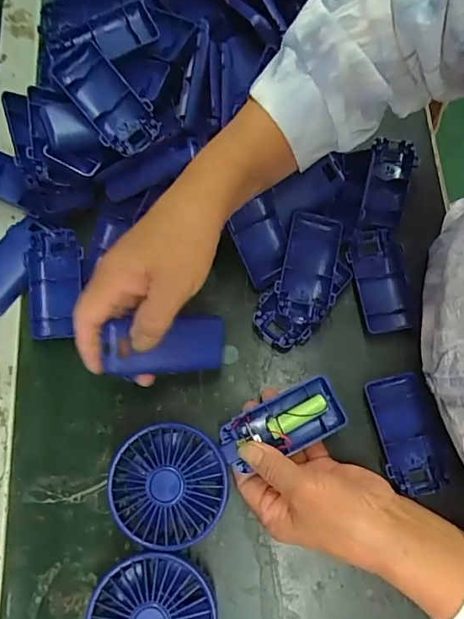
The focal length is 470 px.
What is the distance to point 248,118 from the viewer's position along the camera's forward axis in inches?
12.47

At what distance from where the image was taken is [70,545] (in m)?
0.36

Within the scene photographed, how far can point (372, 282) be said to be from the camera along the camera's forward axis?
417mm

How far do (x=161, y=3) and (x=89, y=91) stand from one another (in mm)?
129

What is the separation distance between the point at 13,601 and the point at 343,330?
0.34m

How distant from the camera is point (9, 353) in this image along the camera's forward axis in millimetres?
404

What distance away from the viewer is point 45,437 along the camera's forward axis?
0.39 metres

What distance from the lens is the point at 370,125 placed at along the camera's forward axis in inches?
13.73

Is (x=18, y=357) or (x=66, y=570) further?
(x=18, y=357)

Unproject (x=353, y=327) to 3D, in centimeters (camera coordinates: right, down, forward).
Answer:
(10.7, 1.6, 41.3)

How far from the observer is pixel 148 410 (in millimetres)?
396

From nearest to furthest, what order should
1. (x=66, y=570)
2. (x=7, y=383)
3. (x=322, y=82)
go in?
(x=322, y=82)
(x=66, y=570)
(x=7, y=383)

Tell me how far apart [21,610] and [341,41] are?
44.9cm

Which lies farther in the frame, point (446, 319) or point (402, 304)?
point (402, 304)

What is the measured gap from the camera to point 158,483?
0.33m

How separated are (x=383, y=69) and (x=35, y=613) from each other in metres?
0.46

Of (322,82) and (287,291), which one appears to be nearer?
(322,82)

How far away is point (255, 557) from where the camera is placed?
356 millimetres

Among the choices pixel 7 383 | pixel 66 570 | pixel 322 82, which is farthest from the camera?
pixel 7 383

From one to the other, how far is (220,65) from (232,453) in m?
0.32

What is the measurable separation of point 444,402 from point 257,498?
0.15 metres

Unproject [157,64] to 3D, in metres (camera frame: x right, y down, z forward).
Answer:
(-0.063, -0.209, 0.422)

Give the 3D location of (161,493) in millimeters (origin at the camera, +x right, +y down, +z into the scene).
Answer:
(-50, 131, 331)
